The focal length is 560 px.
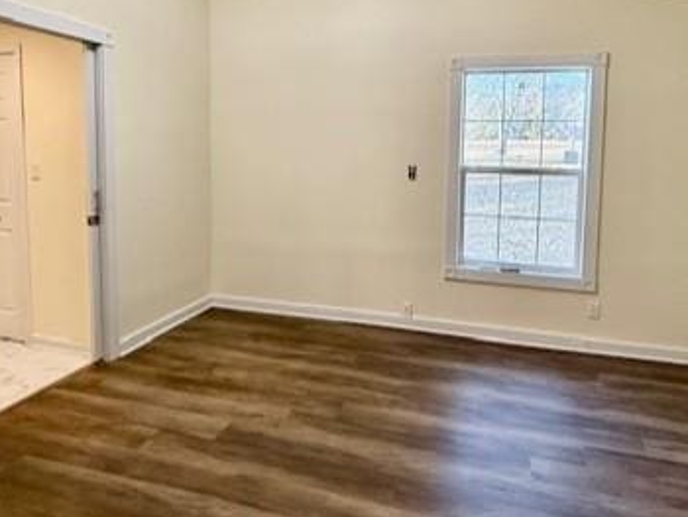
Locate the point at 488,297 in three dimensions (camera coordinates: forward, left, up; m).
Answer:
(3.94, -1.00, -0.25)

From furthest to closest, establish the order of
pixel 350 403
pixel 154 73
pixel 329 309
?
pixel 329 309 > pixel 154 73 > pixel 350 403

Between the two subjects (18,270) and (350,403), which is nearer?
(350,403)

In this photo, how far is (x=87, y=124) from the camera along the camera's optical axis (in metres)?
3.28

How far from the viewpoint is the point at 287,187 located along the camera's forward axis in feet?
14.0

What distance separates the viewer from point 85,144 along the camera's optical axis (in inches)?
130

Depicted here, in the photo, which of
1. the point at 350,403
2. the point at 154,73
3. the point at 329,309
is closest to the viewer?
the point at 350,403

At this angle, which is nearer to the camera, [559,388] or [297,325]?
[559,388]

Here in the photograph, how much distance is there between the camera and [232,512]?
2.26m

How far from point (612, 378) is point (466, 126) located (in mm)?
1794

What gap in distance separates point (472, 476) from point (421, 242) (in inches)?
72.8

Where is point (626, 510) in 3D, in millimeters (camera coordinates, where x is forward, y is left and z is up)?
(2254, -1067, -929)

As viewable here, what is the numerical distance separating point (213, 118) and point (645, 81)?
307 cm

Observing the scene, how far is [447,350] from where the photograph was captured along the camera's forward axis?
3.80 metres

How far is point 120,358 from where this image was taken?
365 cm

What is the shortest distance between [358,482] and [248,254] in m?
2.41

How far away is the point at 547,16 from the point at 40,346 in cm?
395

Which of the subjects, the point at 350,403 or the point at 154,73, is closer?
the point at 350,403

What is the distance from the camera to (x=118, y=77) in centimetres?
337

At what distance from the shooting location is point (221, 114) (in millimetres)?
4313

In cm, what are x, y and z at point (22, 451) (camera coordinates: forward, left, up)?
(267, 142, -83)

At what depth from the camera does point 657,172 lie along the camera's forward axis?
341cm

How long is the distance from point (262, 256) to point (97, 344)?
1.35 meters
